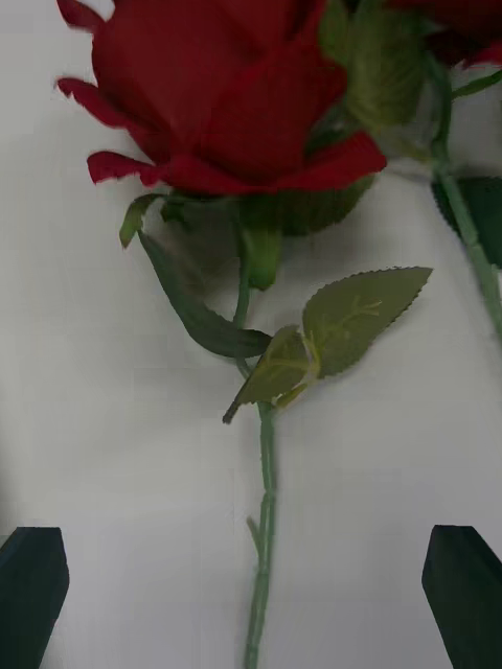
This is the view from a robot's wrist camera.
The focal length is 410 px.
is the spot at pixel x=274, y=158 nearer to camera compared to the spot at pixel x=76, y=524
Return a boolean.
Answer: True
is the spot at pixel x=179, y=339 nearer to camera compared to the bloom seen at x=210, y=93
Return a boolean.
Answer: False
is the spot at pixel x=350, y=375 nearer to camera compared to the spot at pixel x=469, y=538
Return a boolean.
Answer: False
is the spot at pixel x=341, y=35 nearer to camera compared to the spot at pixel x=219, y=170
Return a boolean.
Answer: False
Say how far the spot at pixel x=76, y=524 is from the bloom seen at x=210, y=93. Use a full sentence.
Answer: The spot at pixel x=76, y=524 and the bloom seen at x=210, y=93 are 16.6 centimeters apart.
